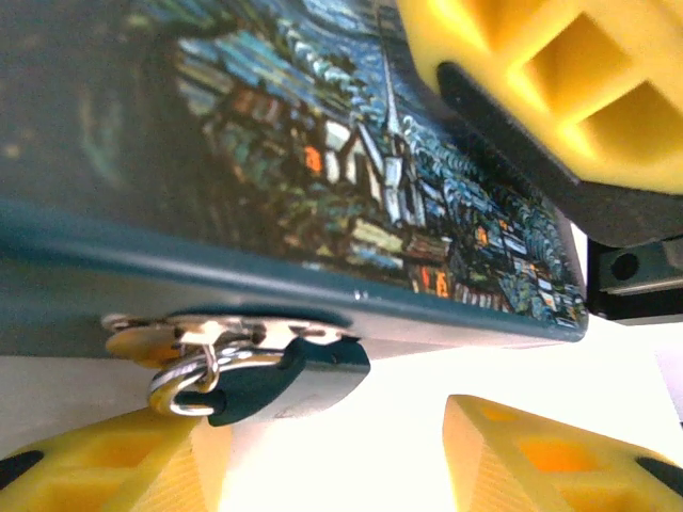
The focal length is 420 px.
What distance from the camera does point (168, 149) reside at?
38 millimetres

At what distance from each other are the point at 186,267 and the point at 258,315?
0.041 feet

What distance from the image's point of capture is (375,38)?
0.063 meters

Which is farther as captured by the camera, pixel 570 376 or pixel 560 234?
pixel 570 376

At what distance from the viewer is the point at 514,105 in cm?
5.4

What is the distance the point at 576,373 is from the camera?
0.293m

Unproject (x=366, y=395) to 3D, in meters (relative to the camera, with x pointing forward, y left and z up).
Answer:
(0.146, -0.011, -0.047)

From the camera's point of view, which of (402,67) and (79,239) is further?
(402,67)

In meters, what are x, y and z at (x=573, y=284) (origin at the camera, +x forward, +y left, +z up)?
(0.092, -0.053, -0.005)

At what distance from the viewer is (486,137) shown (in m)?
0.060

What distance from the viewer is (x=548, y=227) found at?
9.1cm

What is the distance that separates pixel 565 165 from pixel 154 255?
0.054 metres

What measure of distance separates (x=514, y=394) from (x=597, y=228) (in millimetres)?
186

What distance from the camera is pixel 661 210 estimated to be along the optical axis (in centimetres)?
5.3

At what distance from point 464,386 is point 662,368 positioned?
0.492m

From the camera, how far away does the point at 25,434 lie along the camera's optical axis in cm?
8.4

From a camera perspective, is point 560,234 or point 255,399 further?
point 560,234

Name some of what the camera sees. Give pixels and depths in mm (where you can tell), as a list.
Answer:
- tin (352, 181)
- padlock (286, 378): 62 mm
